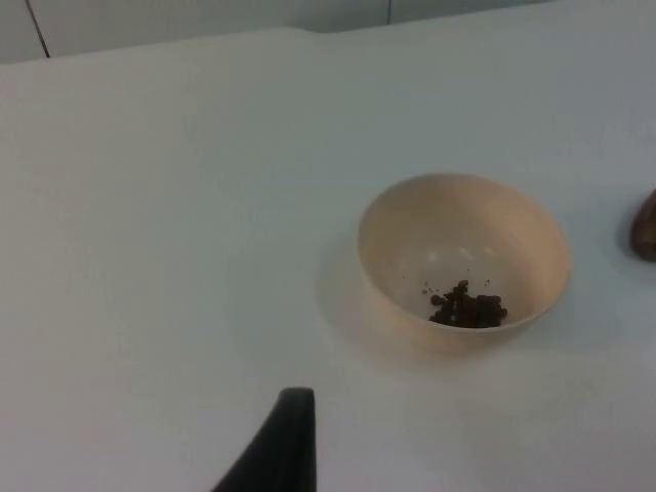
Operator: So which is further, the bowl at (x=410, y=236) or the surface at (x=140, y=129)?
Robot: The surface at (x=140, y=129).
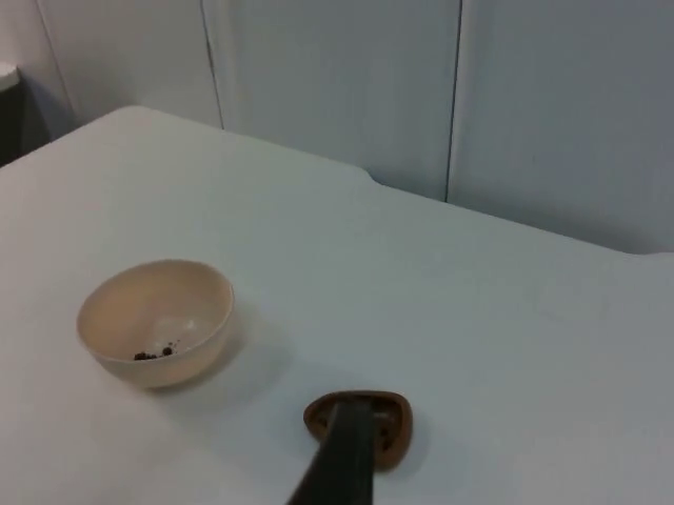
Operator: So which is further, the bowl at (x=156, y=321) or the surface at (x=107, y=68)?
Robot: The surface at (x=107, y=68).
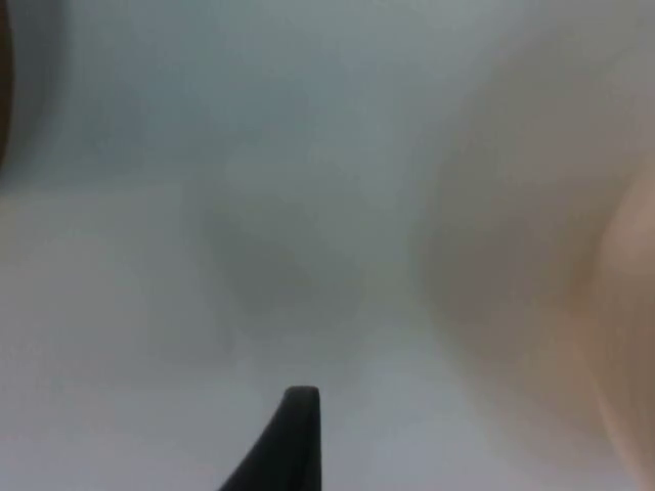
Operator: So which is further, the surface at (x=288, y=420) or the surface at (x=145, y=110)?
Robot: The surface at (x=145, y=110).
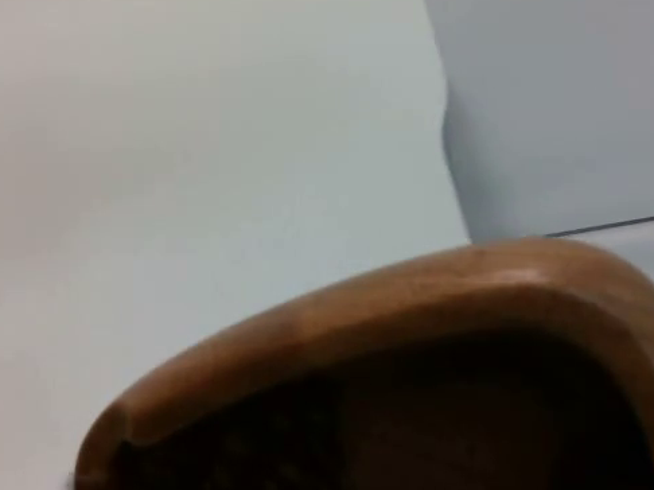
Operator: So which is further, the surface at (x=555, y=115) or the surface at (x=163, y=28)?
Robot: The surface at (x=555, y=115).
